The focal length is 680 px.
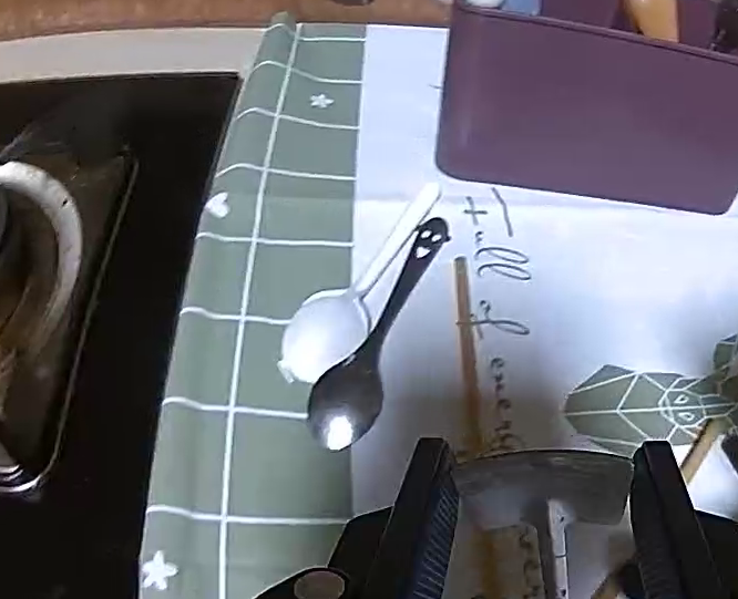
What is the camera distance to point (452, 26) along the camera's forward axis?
0.31 meters

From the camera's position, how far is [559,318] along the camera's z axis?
31.3cm

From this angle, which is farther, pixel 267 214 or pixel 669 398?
pixel 267 214

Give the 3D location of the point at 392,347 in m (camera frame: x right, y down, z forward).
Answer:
(0.010, 0.021, 0.302)

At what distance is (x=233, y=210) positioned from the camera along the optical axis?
1.136ft

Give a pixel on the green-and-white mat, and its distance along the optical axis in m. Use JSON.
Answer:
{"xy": [273, 197], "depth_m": 0.355}

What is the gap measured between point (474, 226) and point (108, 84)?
26.9 centimetres

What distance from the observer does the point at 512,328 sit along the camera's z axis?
30.9 centimetres

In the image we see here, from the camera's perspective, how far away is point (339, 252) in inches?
13.17

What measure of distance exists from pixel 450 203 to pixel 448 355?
0.318 feet

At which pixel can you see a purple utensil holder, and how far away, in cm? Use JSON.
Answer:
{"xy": [605, 97], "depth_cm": 31.5}

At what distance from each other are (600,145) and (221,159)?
0.21 meters

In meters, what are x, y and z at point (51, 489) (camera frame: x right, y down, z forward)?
(-0.132, 0.075, 0.248)

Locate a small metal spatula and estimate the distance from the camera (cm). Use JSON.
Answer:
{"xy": [544, 496], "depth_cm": 12.2}

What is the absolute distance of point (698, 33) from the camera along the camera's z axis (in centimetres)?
34.4

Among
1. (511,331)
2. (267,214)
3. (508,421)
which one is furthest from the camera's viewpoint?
(267,214)

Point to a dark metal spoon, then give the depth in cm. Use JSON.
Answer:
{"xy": [361, 385], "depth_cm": 28.8}

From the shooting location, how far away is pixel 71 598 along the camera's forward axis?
0.726 feet

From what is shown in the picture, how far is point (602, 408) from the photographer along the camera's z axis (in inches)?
11.08

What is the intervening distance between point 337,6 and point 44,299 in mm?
295

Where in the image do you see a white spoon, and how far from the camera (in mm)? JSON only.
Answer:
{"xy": [345, 313], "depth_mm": 304}
